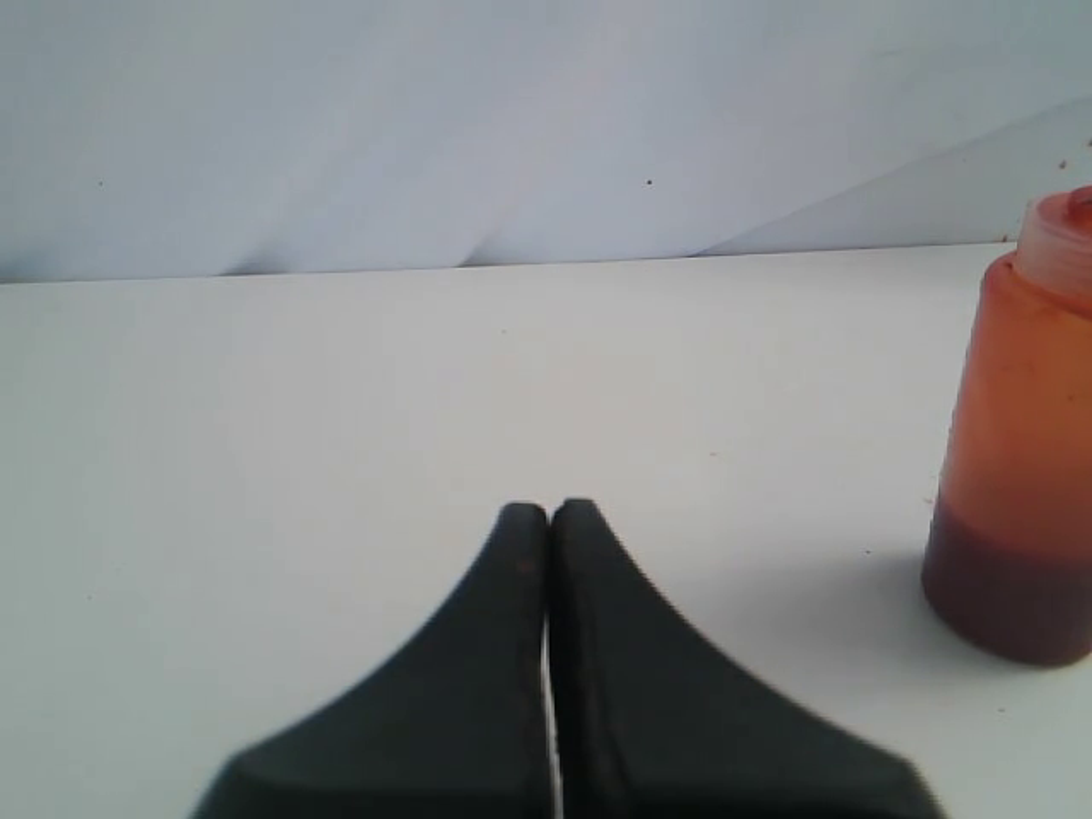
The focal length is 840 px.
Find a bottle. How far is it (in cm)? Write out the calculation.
Location: (1019, 495)
Opposite edges: (1006, 253), (1006, 657)
Apparent span = 657 - 253 = 404 px
Actual span ≈ 15.3 cm
Depth = focal length × actual span / apparent span = 840 × 15.3 / 404 = 31.8 cm
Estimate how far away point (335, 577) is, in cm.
39.1
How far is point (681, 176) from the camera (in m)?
0.673
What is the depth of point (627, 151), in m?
0.662
